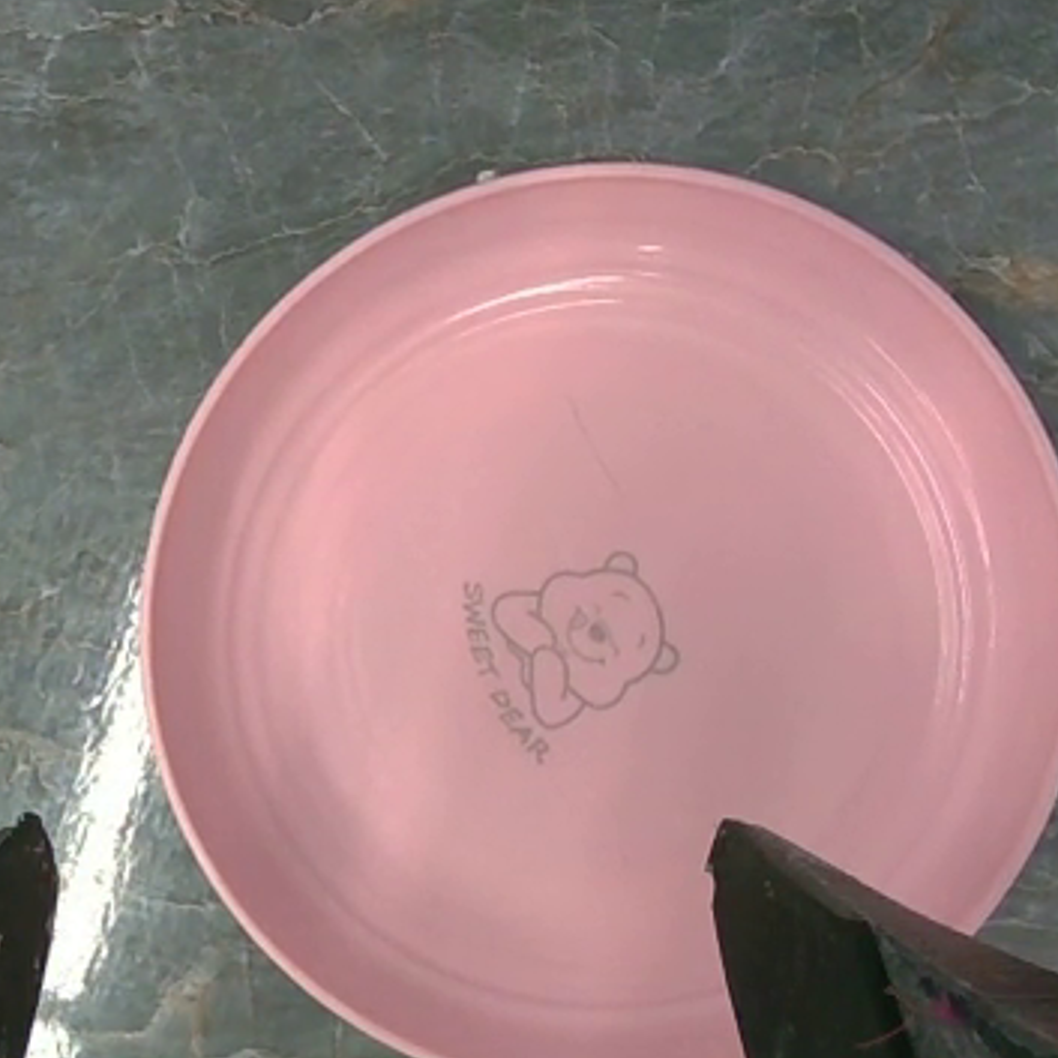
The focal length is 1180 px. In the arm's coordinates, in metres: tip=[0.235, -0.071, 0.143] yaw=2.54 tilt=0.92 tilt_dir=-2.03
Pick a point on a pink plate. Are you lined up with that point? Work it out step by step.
Pink plate: at (618, 514)
Spot straight below the gripper: (491, 808)
Gap right in the picture ~ 0.030 m
Gap up in the picture ~ 0.067 m
Picture right, in the arm's axes = (cos(yaw), sin(yaw)) = (cos(2.54), sin(2.54)) = (-0.824, 0.566)
Picture up, in the arm's axes = (-sin(yaw), cos(yaw)) = (-0.566, -0.824)
Move = gap right * picture right + gap up * picture up = 0.030 * (-0.824, 0.566) + 0.067 * (-0.566, -0.824) = (-0.063, -0.038) m
Goal = tip + move = (0.235, -0.071) + (-0.063, -0.038) = (0.172, -0.109) m
Distance to move = sqrt((-0.063)**2 + (-0.038)**2) = 0.074 m
Lined up (within 0.02 m)? 0.074 >= 0.02, so no
